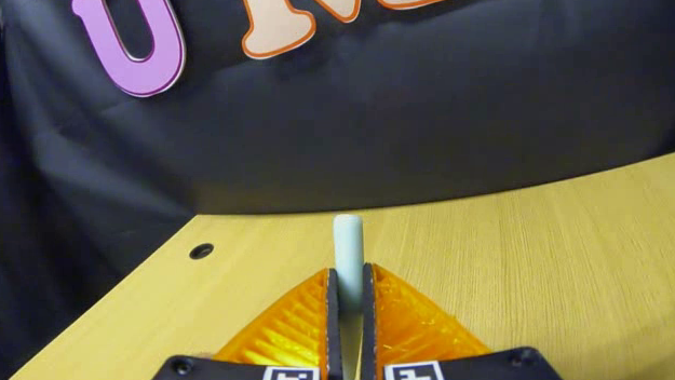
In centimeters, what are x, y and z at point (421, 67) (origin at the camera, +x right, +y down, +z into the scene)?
(11.2, -18.0, 41.8)

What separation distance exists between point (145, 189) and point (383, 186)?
1.705ft

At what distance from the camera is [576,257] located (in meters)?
0.34

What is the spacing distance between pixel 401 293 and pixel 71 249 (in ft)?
3.34

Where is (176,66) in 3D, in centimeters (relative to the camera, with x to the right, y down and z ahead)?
(-28.0, -22.5, 50.9)

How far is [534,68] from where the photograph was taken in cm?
37.1

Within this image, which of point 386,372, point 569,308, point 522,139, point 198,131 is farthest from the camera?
point 198,131

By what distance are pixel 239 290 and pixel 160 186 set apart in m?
0.35

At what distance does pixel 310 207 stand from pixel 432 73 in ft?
1.17

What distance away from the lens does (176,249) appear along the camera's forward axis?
0.67m

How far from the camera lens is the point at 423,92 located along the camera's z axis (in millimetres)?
440

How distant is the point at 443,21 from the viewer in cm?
36.8

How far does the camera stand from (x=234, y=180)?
655mm

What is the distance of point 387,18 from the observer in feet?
1.27

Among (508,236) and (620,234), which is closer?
(620,234)

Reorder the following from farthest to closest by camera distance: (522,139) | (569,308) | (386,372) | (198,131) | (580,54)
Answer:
1. (198,131)
2. (522,139)
3. (580,54)
4. (569,308)
5. (386,372)

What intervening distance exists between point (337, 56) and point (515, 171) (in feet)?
1.09

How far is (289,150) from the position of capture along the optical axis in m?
0.57

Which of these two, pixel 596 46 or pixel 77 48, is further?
pixel 77 48

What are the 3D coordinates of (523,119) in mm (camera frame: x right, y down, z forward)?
(259, -101, 422)

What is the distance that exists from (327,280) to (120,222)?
0.81 metres

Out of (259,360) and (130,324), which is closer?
(259,360)

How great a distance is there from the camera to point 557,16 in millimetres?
315
